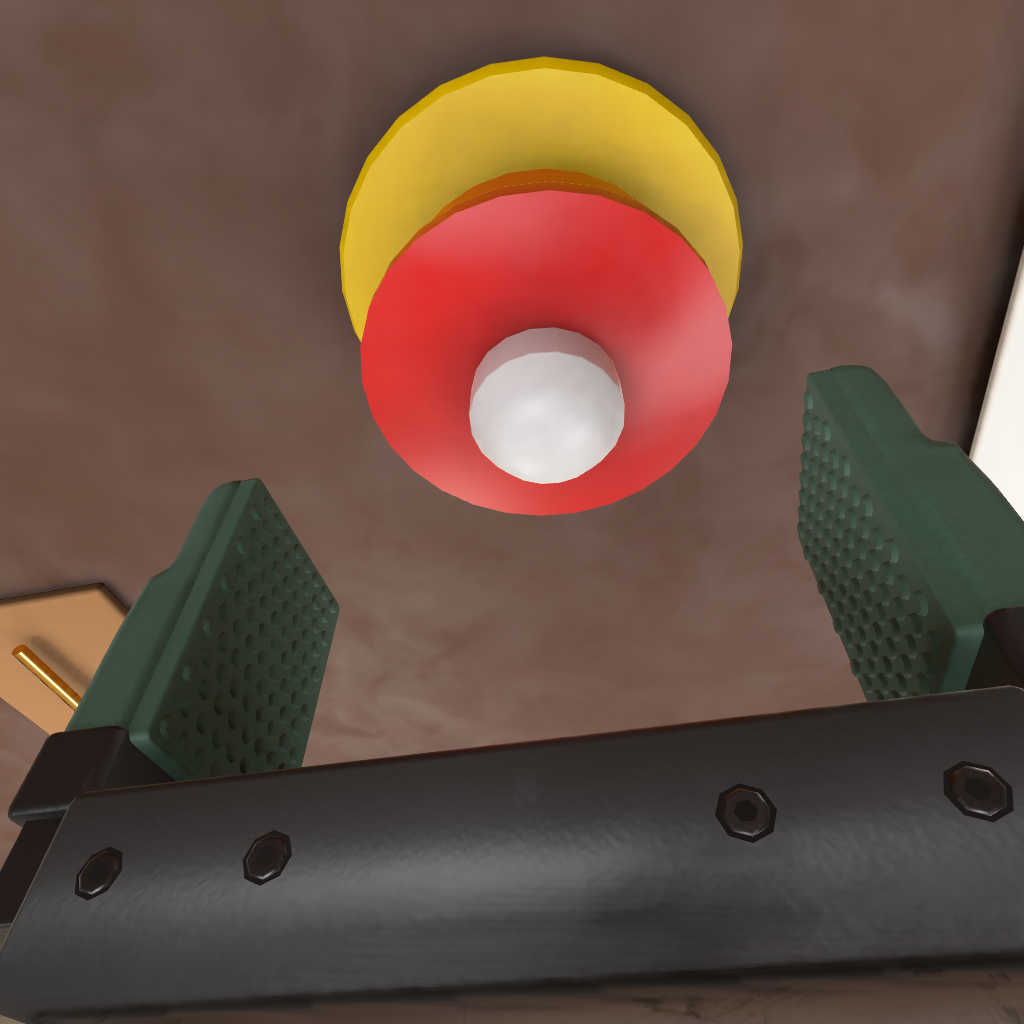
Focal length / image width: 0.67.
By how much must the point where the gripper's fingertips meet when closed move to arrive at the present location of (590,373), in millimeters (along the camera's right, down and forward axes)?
(11, -27, 11)

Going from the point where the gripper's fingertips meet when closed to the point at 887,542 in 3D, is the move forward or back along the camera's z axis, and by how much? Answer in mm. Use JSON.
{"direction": "back", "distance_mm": 45}

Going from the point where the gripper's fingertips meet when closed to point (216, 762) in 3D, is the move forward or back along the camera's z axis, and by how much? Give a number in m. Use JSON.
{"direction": "back", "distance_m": 0.031}

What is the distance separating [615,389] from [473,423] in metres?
0.031

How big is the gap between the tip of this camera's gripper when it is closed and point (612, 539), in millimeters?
155

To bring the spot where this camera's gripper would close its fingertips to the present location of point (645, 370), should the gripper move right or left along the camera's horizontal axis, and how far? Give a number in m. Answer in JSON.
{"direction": "right", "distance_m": 0.025}

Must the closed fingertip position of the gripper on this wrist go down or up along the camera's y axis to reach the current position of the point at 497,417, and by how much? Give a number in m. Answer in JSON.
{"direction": "up", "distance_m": 0.019}

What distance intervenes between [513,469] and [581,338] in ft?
0.103

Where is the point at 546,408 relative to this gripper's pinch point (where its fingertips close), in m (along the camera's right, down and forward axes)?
(0.002, -0.020, 0.009)

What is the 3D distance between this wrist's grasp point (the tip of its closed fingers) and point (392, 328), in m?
0.055

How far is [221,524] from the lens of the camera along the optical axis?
4.64 inches

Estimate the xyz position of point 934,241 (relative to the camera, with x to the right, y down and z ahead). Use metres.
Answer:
(0.121, -0.077, 0.200)

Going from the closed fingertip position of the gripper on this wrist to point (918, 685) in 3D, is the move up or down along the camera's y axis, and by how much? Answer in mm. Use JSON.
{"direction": "down", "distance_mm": 22}

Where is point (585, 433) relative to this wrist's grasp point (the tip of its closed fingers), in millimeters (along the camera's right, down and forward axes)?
(10, -15, 12)

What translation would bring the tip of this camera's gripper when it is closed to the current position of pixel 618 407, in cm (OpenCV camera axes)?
(1.8, -2.1, 1.7)

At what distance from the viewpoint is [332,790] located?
68mm

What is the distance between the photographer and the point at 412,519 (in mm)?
275

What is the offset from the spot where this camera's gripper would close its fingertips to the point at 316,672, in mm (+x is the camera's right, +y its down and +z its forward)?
(-42, 32, 2)

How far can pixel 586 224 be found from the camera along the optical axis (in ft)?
0.454

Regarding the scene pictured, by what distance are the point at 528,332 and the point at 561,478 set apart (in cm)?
3.2
